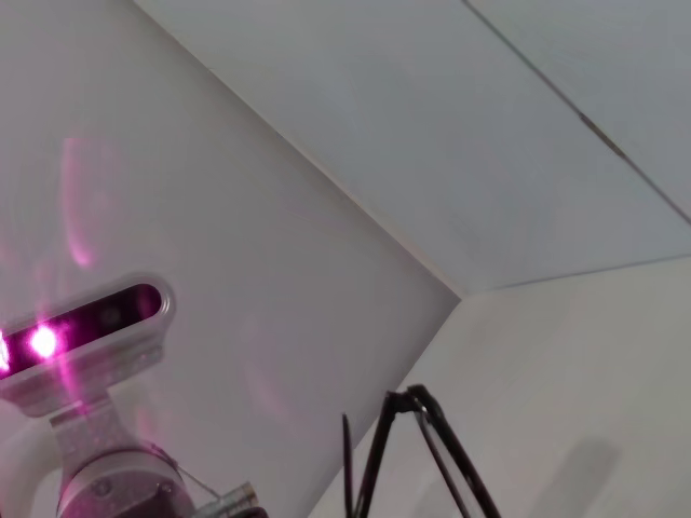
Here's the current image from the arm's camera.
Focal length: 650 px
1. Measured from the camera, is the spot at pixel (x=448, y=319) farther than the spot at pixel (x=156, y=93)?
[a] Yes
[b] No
[a]
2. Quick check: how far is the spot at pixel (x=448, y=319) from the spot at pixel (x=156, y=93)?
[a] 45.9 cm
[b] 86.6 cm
[a]
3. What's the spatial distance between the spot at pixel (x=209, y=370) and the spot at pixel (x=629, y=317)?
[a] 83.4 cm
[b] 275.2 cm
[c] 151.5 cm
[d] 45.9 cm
[d]
